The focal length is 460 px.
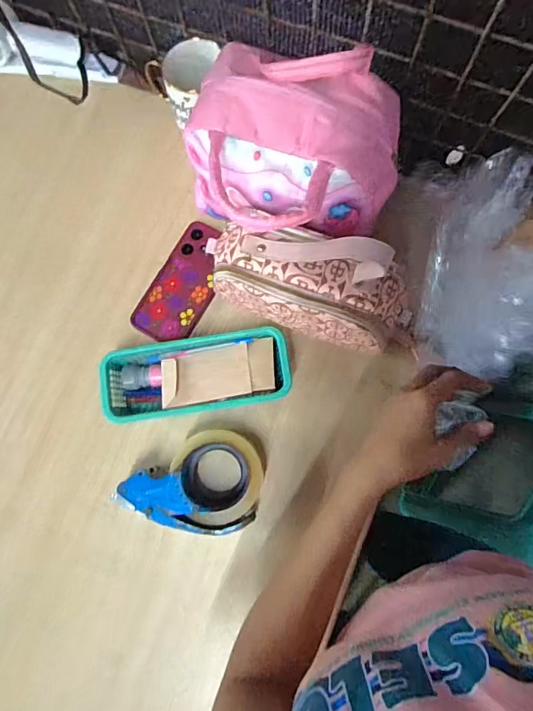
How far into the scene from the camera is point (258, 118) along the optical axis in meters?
0.446

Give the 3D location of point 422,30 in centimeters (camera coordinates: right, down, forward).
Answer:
(15.3, -31.9, 45.0)

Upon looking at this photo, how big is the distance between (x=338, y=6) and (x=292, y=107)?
128 millimetres

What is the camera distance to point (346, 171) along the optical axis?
17.23 inches

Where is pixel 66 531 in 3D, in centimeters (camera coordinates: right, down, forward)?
(-25.9, 22.8, 59.2)

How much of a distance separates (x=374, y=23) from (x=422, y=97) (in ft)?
0.324

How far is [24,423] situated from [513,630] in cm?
58.8

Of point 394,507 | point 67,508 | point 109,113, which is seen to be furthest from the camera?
point 394,507

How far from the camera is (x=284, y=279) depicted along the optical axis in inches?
17.87

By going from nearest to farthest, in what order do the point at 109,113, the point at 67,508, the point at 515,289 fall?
the point at 515,289
the point at 67,508
the point at 109,113

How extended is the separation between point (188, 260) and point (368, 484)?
0.381m

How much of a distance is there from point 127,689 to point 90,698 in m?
0.046

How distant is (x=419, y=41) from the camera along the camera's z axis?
0.462 meters

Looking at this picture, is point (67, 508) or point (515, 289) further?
point (67, 508)

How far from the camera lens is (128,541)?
584mm

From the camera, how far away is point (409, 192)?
61.9cm

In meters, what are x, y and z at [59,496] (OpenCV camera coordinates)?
(-0.270, 0.184, 0.599)

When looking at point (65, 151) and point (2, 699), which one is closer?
point (2, 699)

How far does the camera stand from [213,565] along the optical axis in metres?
0.567

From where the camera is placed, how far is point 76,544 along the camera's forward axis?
58.6cm

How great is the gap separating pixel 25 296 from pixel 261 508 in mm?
438

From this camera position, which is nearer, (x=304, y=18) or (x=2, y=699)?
(x=304, y=18)

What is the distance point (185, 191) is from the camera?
0.643 metres
